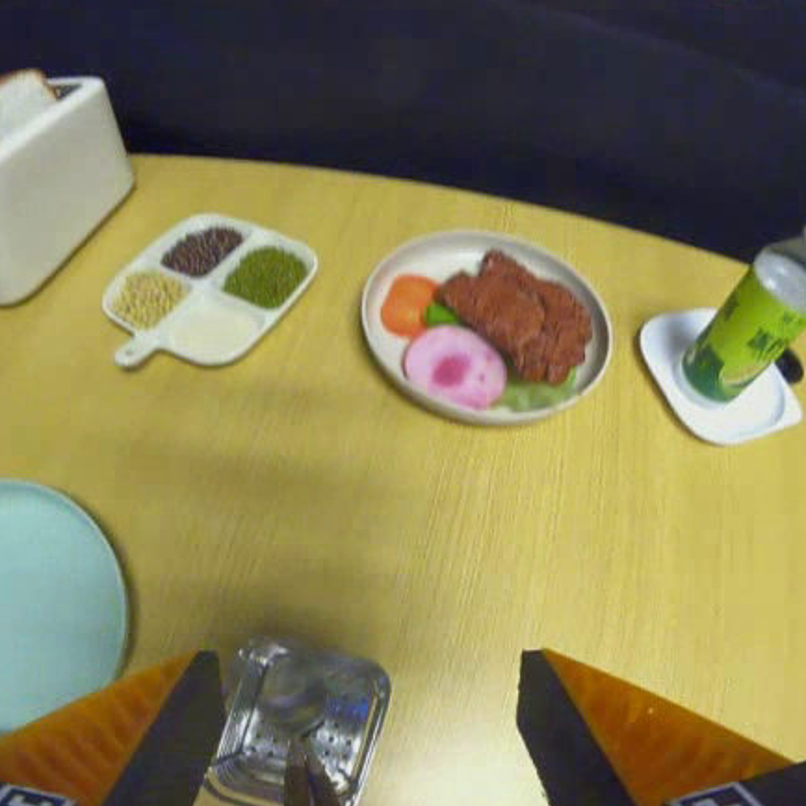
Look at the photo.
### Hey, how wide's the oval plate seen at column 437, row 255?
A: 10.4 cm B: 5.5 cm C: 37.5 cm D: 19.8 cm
D: 19.8 cm

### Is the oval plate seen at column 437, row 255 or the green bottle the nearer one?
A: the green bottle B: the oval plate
A: the green bottle

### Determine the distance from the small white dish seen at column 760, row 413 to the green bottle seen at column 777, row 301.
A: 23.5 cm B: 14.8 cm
B: 14.8 cm

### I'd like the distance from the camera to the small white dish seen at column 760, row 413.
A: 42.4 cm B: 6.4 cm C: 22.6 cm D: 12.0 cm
A: 42.4 cm

